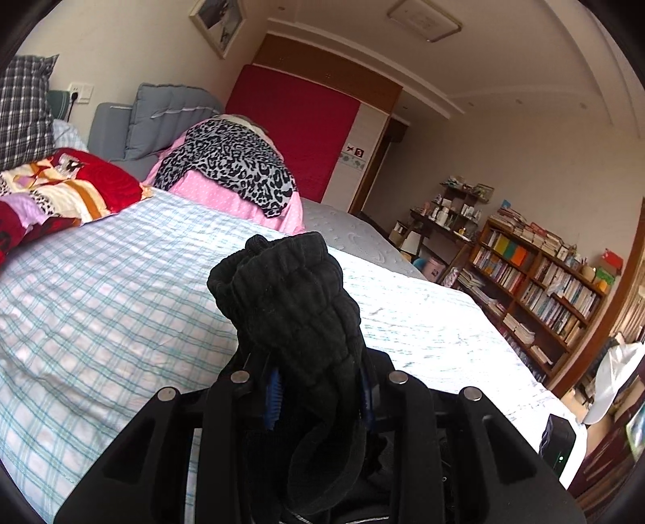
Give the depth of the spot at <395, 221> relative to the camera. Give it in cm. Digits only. 445.5
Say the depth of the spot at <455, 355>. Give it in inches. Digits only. 20.6
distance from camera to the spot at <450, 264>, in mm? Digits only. 2574
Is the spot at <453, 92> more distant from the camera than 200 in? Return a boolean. False
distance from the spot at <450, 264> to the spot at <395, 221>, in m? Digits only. 2.052
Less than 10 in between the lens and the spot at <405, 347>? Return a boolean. False
